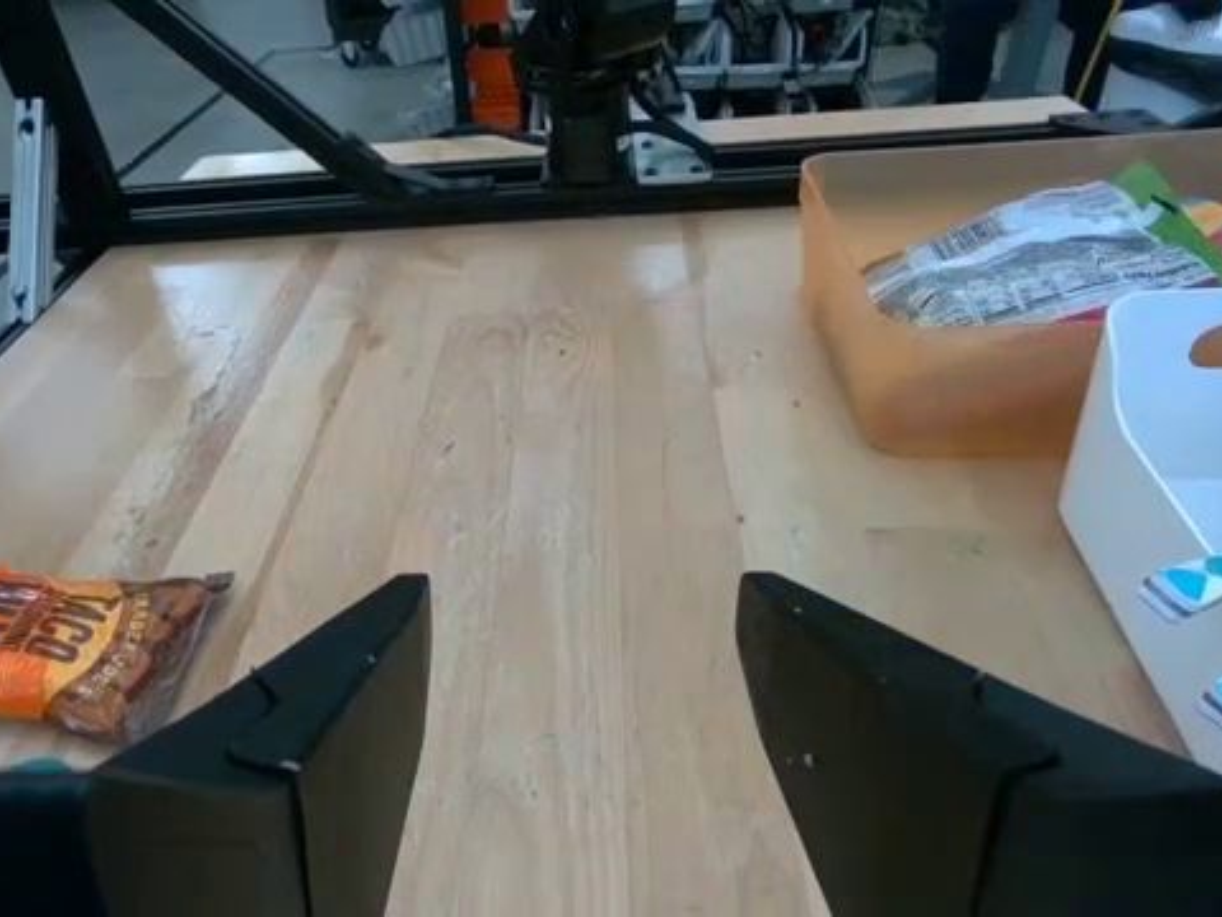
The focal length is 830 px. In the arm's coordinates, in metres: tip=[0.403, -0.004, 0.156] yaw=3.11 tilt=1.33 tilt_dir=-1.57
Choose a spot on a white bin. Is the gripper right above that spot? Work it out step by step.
White bin: at (1192, 457)
Where the gripper would land: below the picture
Offset right in the picture ≈ 0.239 m
Offset up in the picture ≈ 0.178 m
Picture right, in the arm's axes = (cos(yaw), sin(yaw)) = (cos(3.11), sin(3.11)) = (-1.000, 0.032)
Picture up, in the arm's axes = (-sin(yaw), cos(yaw)) = (-0.032, -1.000)
Move = offset right × picture right + offset up × picture up = 0.239 × (-1.000, 0.032) + 0.178 × (-0.032, -1.000) = (-0.245, -0.170) m
Target = tip + move = (0.403, -0.004) + (-0.245, -0.170) = (0.158, -0.174) m
Length of the move = √((-0.245)² + (-0.170)²) = 0.298 m
Lined up (within 0.02 m)? 0.298 ≥ 0.02, so no
